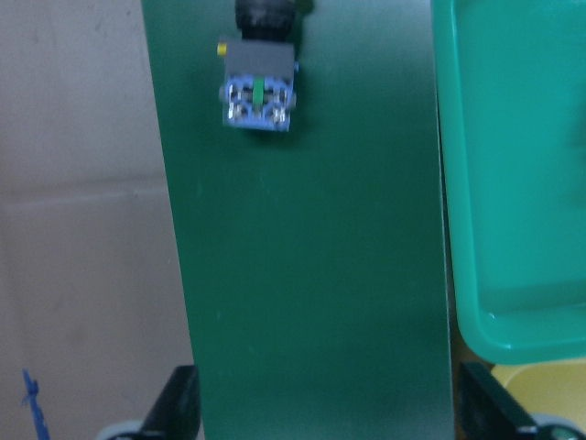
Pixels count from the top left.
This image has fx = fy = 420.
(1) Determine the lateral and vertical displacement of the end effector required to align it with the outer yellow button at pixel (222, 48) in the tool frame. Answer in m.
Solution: 0.048 left, then 0.138 up
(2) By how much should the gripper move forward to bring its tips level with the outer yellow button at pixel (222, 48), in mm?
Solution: 61
